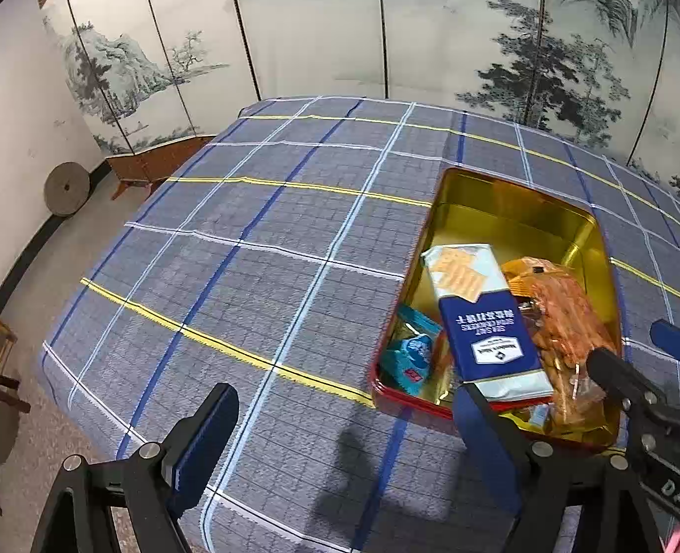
Is point column 334, row 139 farther from the camera than the blue checked tablecloth at pixel column 248, row 274? Format: JSON
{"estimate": true}

Camera distance of point column 188, row 165 in mm? Format: JSON
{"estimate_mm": 456}

Point column 165, row 168 — depth in mm? Format: JSON
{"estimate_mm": 1525}

Judging by depth only, is point column 422, row 234 nearer to the viewer than point column 248, row 524? Format: JSON
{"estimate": false}

Say the depth of point column 243, row 422. Report lengths in mm. Format: JSON
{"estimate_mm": 196}

